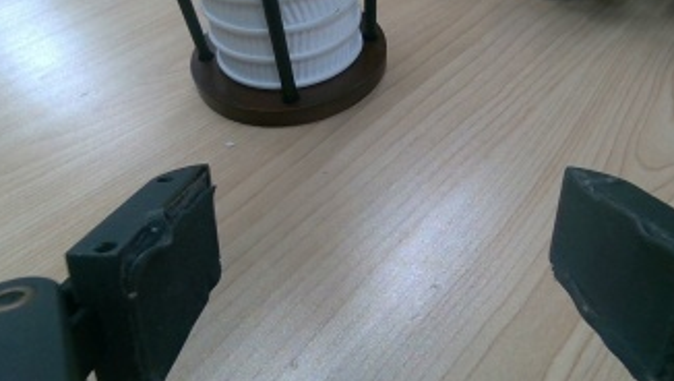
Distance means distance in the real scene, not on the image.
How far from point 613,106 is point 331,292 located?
16.9cm

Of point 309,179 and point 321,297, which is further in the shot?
point 309,179

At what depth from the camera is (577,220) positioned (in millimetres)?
92

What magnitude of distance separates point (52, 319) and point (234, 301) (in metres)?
0.10

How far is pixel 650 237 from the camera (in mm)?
73

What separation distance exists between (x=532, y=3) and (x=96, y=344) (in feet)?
1.01

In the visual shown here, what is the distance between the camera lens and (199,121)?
0.23 meters

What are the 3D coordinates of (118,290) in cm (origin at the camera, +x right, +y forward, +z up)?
(-3.4, 7.1, -1.6)

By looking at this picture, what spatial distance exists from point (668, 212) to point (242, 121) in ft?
0.61

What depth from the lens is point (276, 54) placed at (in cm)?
20.2

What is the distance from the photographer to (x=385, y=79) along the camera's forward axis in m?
0.24

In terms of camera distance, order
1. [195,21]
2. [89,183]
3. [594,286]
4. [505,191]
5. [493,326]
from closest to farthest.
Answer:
[594,286] < [493,326] < [505,191] < [89,183] < [195,21]

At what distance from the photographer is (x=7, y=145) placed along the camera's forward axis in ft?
0.76

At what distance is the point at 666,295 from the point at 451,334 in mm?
86

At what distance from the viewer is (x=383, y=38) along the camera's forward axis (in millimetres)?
249

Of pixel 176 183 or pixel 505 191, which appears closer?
pixel 176 183

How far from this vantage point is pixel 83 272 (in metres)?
0.07

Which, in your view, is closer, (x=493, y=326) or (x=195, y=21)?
(x=493, y=326)

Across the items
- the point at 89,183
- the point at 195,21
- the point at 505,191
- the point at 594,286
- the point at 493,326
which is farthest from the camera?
the point at 195,21

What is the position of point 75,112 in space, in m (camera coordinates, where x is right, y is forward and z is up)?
(-0.140, 0.246, 0.042)

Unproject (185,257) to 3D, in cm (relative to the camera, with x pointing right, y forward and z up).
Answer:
(-2.9, 8.8, -1.3)

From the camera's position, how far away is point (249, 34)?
20.4 centimetres

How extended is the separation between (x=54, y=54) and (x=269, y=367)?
0.824 feet
